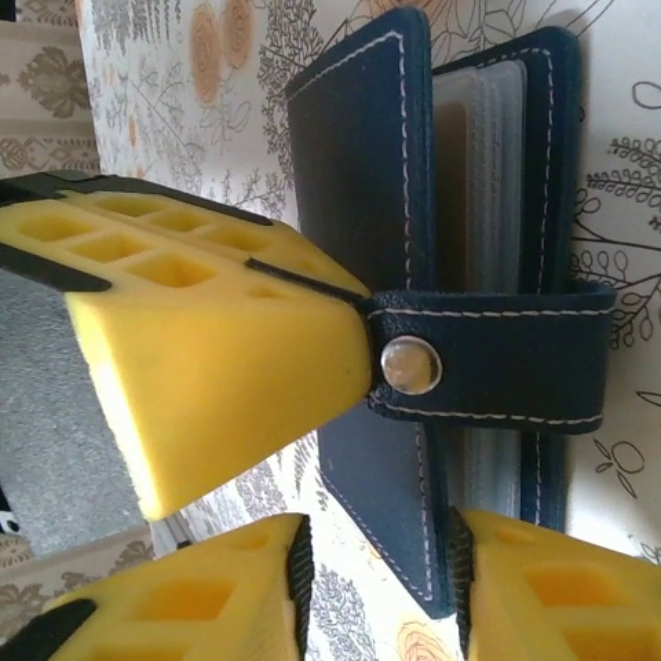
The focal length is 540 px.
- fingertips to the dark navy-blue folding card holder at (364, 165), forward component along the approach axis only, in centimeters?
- 2.6 cm
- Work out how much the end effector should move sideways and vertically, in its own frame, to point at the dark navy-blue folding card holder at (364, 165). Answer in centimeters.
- 0.3 cm left, then 5.8 cm up
